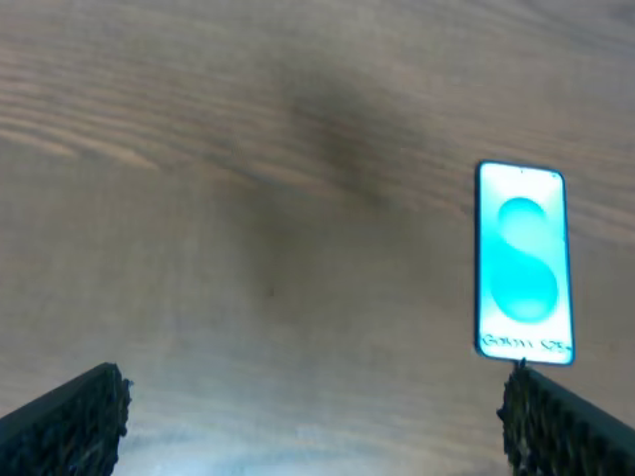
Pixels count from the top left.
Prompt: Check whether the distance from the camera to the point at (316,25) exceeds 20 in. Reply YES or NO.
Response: NO

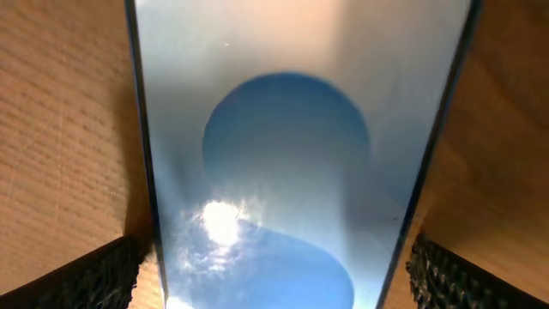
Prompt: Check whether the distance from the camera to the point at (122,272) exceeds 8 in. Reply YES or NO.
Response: NO

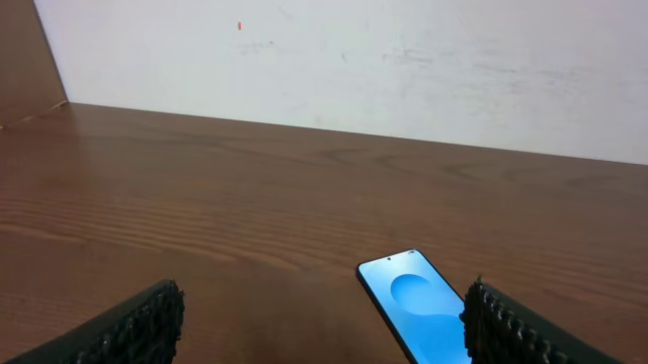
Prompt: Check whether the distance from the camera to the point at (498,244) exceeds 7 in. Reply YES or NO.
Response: YES

